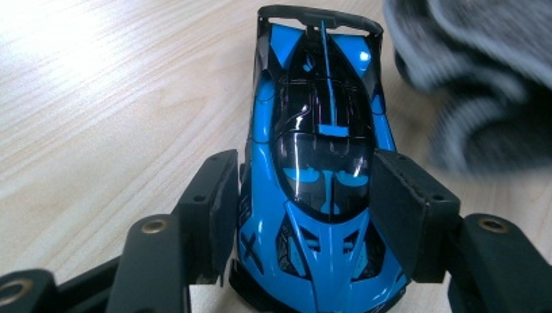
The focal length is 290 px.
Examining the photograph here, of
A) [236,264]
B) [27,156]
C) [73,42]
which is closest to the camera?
[236,264]

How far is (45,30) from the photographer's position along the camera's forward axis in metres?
0.175

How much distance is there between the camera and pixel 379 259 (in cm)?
8.7

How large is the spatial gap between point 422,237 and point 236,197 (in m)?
0.052

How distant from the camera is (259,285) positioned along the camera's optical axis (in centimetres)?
9.5

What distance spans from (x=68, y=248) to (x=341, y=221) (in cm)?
10.2

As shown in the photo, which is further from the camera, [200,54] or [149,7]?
[149,7]

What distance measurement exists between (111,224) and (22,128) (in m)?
0.069

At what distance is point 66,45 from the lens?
0.171 metres

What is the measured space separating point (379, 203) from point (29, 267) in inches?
4.90

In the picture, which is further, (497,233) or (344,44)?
(344,44)

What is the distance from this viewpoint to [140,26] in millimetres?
188

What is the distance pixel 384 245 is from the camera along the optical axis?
0.289ft

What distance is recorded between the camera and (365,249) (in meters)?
0.087

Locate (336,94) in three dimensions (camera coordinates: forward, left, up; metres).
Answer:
(0.105, -0.022, 0.022)

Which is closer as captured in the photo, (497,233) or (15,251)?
(497,233)

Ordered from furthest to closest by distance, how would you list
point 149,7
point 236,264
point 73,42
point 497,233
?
point 149,7 → point 73,42 → point 236,264 → point 497,233

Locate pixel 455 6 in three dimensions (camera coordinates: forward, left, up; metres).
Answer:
(0.121, -0.075, 0.063)

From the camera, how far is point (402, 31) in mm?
127

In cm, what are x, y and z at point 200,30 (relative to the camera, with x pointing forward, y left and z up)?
(19.3, 4.9, 8.3)

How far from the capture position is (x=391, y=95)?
179 millimetres

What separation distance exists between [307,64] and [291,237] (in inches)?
2.91

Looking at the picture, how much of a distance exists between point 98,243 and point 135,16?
0.150 m
